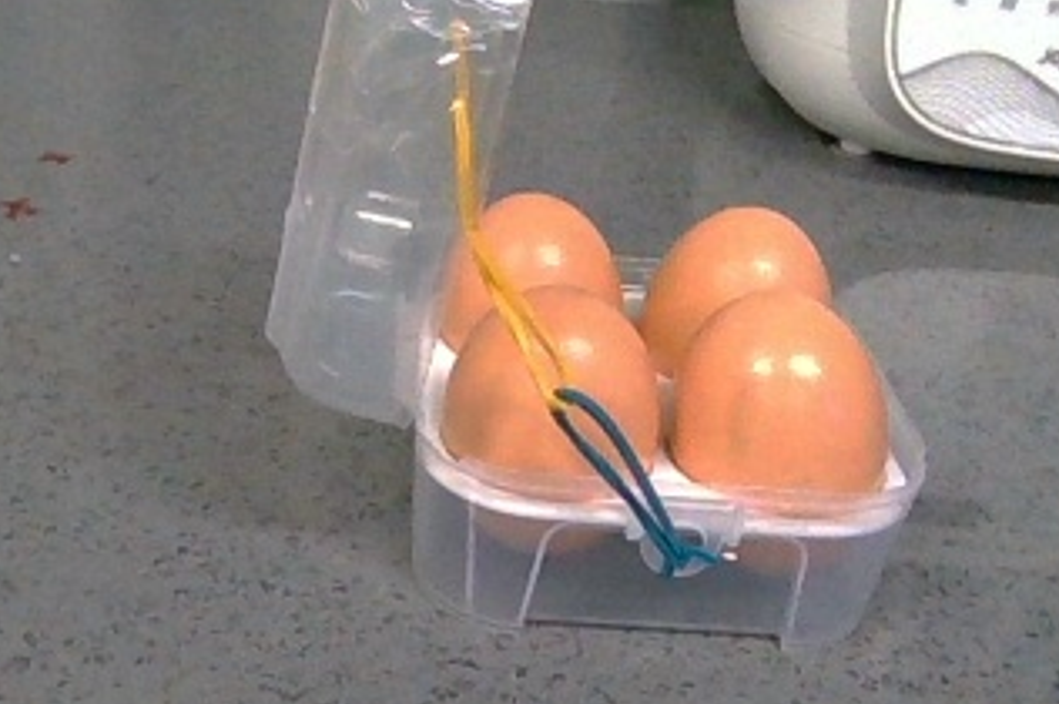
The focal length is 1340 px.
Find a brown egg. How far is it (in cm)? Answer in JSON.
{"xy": [779, 403], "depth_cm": 24.9}
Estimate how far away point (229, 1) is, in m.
0.69
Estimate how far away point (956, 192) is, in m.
0.50
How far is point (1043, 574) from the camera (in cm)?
29.3
